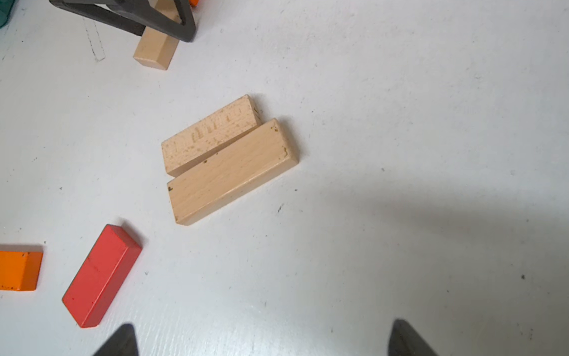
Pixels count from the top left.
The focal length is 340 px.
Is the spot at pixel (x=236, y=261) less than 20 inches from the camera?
yep

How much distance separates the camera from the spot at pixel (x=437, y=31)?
About 21.5 centimeters.

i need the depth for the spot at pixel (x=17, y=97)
It's 34.7 centimeters away.

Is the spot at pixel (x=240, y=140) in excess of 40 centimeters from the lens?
nope

